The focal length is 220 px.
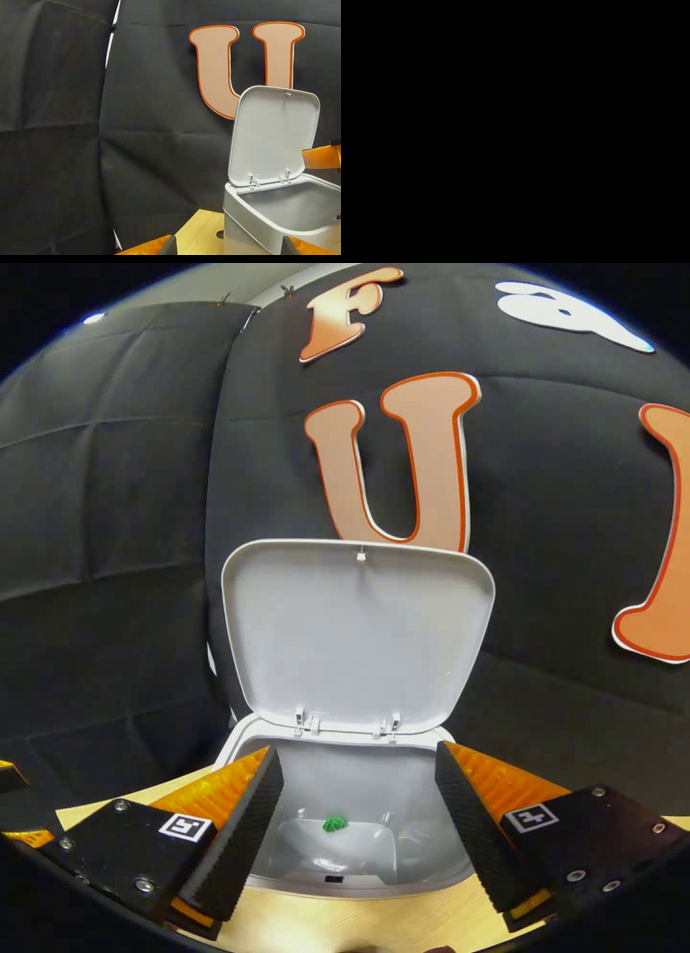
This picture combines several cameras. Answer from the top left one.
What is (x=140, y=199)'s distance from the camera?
793mm

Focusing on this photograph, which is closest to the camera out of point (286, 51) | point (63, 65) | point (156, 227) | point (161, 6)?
point (286, 51)

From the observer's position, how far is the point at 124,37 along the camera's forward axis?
703mm

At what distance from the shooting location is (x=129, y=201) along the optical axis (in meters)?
0.794

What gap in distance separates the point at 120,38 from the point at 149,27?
108 millimetres

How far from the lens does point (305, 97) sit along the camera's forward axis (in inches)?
14.38

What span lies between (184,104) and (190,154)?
0.600 feet

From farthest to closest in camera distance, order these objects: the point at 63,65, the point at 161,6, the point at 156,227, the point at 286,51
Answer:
the point at 156,227, the point at 161,6, the point at 63,65, the point at 286,51

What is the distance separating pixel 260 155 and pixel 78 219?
0.647 metres

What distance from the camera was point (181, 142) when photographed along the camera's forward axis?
2.333 ft

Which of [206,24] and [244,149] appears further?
[206,24]

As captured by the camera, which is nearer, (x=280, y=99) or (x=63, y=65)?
(x=280, y=99)

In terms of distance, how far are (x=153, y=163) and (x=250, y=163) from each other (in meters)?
0.434

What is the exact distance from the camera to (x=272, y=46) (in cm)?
47.8

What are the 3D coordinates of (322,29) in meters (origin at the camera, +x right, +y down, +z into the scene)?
(0.390, -0.319, 0.443)

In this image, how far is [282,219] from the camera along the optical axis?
43.1 centimetres

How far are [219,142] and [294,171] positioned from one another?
29.7cm

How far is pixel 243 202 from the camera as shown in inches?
12.01

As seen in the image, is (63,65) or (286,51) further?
(63,65)

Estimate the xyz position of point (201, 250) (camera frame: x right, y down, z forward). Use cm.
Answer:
(6.9, 41.8, 56.3)

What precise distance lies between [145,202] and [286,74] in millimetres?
692

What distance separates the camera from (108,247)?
0.771 metres

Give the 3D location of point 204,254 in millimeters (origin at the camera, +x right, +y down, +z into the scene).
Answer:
(74, 423, 543)
